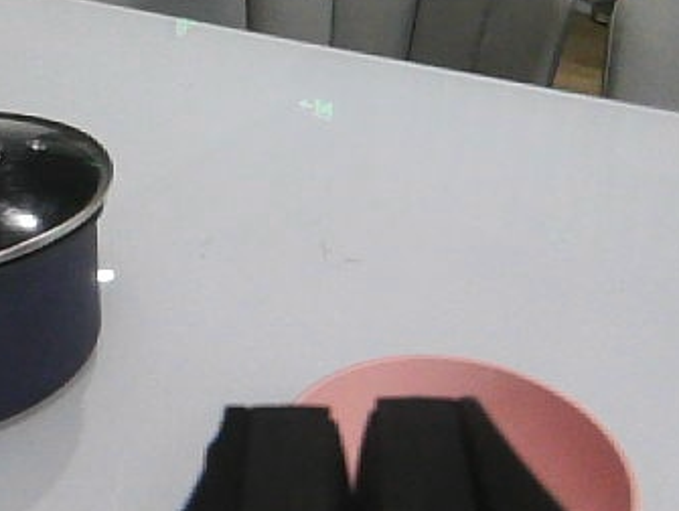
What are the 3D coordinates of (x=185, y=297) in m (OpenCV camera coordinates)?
(-0.088, 0.024, 0.571)

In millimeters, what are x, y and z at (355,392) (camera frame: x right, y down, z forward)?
(7, 57, 420)

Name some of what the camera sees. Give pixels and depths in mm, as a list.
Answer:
- pink bowl [538,434]: 413 mm

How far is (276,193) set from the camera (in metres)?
0.699

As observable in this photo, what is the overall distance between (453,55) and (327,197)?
790mm

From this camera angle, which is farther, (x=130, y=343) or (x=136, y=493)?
(x=130, y=343)

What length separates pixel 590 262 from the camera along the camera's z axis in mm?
638

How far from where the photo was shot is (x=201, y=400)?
488 mm

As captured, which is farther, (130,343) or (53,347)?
(130,343)

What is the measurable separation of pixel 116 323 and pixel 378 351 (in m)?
0.142

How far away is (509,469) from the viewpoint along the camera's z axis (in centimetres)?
10.0

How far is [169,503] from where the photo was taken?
0.427m

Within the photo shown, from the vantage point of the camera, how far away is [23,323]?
443mm

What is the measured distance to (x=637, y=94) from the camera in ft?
4.062

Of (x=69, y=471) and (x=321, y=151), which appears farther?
(x=321, y=151)

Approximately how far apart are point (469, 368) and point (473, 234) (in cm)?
24.4

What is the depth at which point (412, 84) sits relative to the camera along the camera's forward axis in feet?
3.009

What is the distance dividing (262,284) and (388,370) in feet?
0.576
